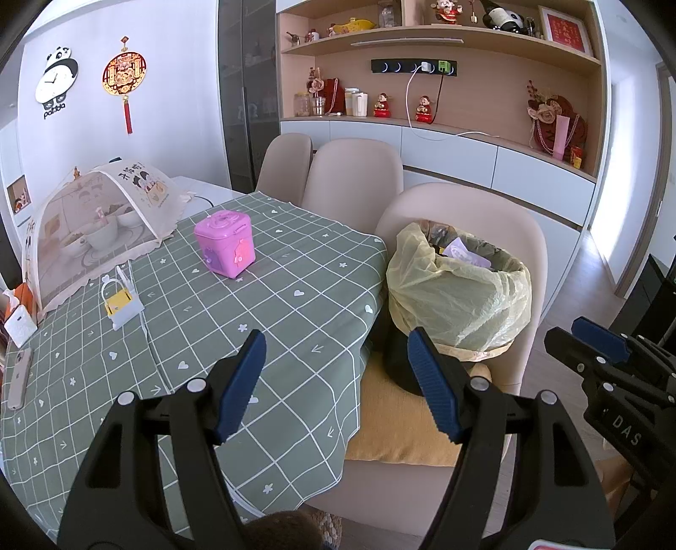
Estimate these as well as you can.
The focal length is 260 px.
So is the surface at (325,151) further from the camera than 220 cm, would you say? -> nope
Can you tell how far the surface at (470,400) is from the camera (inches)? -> Looks like 2.6 in.
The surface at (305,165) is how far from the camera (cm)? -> Roughly 112.6 cm from the viewpoint.
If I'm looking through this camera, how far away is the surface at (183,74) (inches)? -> The camera is 53.4 in from the surface at (183,74).
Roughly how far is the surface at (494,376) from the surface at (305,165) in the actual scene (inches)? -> They're about 43.3 in apart.
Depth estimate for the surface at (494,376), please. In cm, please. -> It's 50.2 cm away.
